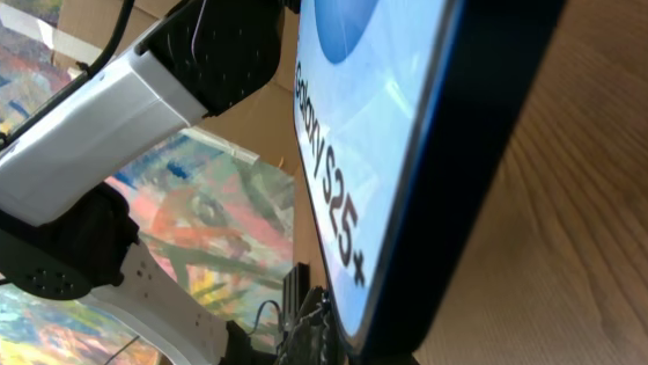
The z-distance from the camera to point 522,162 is 37.6 centimetres.
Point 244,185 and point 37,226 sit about 77.0 centimetres from each other.
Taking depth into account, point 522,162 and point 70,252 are 43.5 centimetres apart.
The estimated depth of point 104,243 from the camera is 37.4 centimetres.
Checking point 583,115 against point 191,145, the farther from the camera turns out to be point 191,145.
